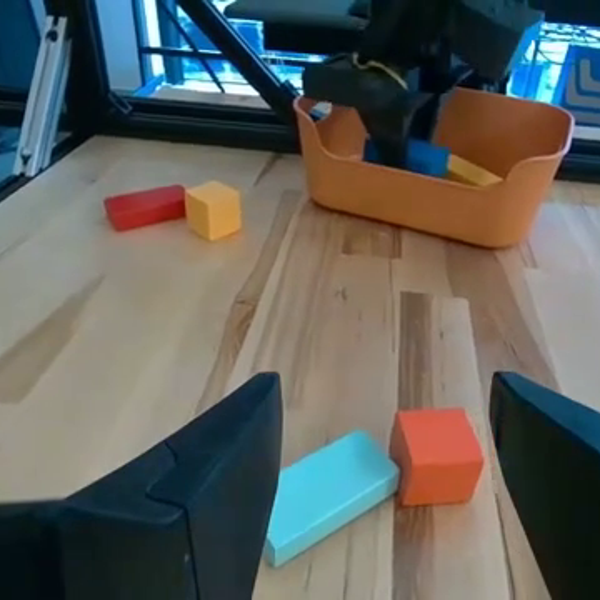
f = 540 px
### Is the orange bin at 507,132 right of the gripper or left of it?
Right.

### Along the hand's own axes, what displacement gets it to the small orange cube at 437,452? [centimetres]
Right 2.7 cm, then down 7.6 cm, then forward 8.5 cm.

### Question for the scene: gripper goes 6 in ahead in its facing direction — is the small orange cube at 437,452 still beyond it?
No.

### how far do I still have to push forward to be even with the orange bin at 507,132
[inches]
15.6 in.

